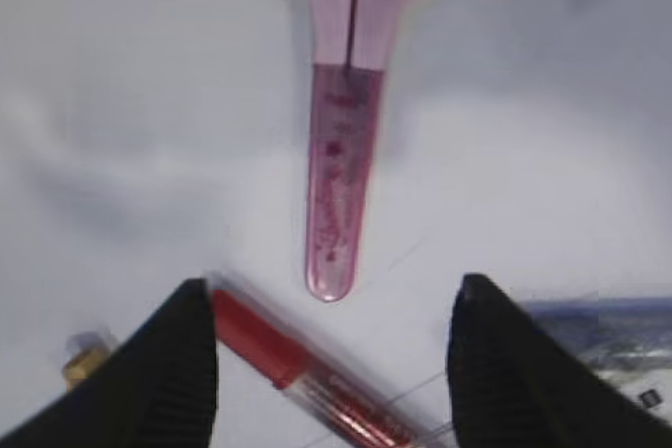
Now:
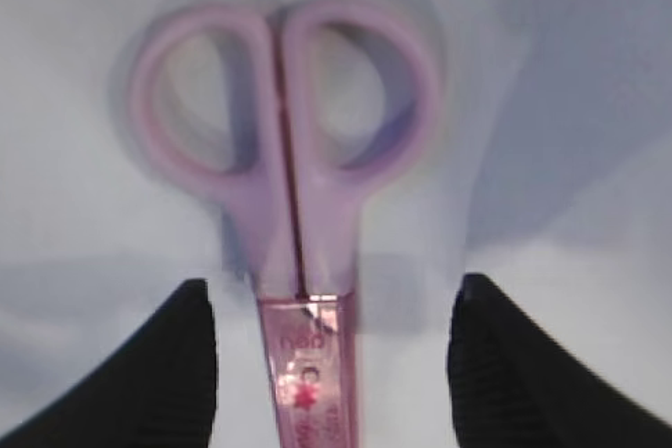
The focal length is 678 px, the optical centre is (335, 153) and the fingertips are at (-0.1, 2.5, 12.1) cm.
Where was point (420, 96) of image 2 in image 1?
out of view
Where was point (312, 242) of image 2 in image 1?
[361, 26]
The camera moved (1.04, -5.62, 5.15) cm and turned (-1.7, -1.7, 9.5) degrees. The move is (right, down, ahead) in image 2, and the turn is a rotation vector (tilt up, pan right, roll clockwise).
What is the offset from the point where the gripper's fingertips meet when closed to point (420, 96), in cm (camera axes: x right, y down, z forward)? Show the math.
Match in image 1: out of view, so can't triangulate
Depth ≈ 11.7 cm
Right of the camera = (x - centre x) × depth / focal length = (420 - 335) × 11.7 / 678 = 1.5 cm
Down from the camera = (y - centre y) × depth / focal length = (96 - 153) × 11.7 / 678 = -1.0 cm
From the fingertips = (right, down, depth) - fingertips = (1.5, -1.0, 11.7) - (-0.1, 2.5, 12.1) = (1.6, -3.5, -0.4) cm
Would closing now pinch that exact spot? no
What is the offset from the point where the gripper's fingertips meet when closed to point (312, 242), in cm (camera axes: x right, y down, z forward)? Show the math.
Match in image 1: (361, 26)
Lens distortion: small
With the camera's turn undone = (361, 26) rotated by (1.7, 1.7, -9.5) degrees = (358, 1)
Disparity in y = 1 - 242 = -241 px
Pixels from centre = 1 - 153 = -152 px
Depth = (focal length × move down - pixels from centre × move ahead) / disparity = (678 × (-5.62) - (-152) × 5.15) / (-241) = (-3810.36 - (-782.8)) / (-241) = -3027.56 / (-241) = 12.6 cm
Right of the camera = (x - centre x) × depth / focal length = (312 - 335) × 12.6 / 678 = -0.4 cm
Down from the camera = (y - centre y) × depth / focal length = (242 - 153) × 12.6 / 678 = 1.7 cm
From the fingertips = (right, down, depth) - fingertips = (-0.4, 1.7, 12.6) - (-0.1, 2.5, 12.1) = (-0.3, -0.8, 0.5) cm
Would closing now pinch that exact spot? maybe
